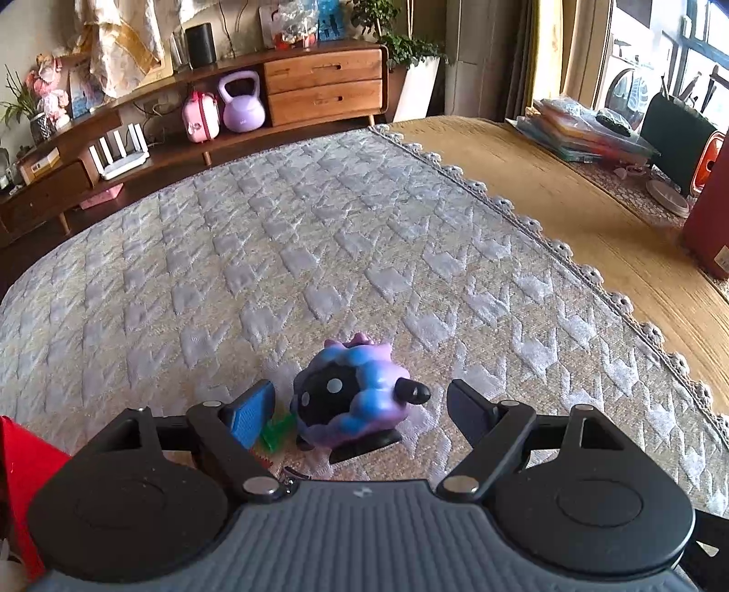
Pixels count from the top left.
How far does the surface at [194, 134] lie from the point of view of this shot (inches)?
approximately 45.3 inches
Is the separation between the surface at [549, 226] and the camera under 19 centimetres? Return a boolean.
false
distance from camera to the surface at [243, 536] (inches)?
approximately 1.7 inches
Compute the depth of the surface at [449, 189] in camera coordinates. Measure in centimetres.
approximately 30.1 centimetres
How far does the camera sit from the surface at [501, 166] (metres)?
approximately 0.338 metres
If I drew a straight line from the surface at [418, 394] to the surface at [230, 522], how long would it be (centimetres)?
approximately 9.3 centimetres
